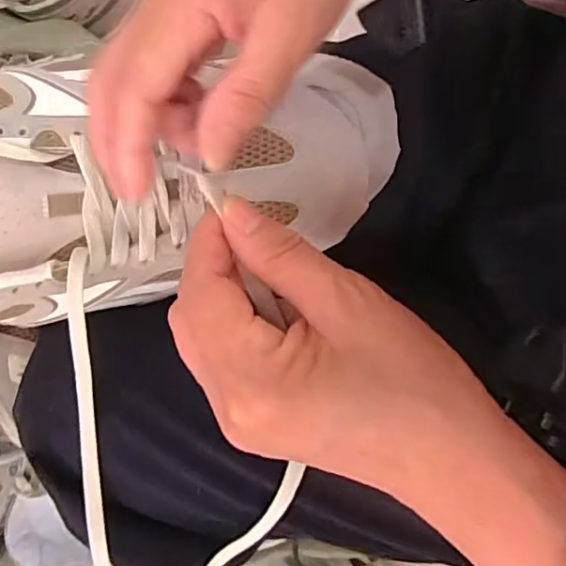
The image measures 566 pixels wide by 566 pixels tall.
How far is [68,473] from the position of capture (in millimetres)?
289

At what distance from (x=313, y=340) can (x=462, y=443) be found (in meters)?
0.05

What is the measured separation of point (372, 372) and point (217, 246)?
2.66 inches

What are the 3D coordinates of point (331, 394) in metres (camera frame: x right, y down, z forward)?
(0.013, 0.032, 0.186)

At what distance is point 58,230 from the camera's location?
0.836 ft

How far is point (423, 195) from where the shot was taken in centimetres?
32.7

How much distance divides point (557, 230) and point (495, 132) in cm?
5.9

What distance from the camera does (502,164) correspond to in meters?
0.32

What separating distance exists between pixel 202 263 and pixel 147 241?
6.9cm

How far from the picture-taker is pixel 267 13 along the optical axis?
0.19m

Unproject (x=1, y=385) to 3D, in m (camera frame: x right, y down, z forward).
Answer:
(-0.197, 0.069, 0.384)

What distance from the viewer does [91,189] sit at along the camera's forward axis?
25.3 centimetres

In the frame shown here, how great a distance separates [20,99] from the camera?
0.26 m

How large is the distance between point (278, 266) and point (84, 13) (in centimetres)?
45.9

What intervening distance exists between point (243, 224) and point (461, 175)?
0.17 meters

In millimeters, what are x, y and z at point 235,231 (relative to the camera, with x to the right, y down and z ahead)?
(-19, -20, 207)

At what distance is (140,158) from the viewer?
20.3 cm

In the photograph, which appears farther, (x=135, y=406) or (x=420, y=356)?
(x=135, y=406)

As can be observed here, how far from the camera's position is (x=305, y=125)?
268 millimetres
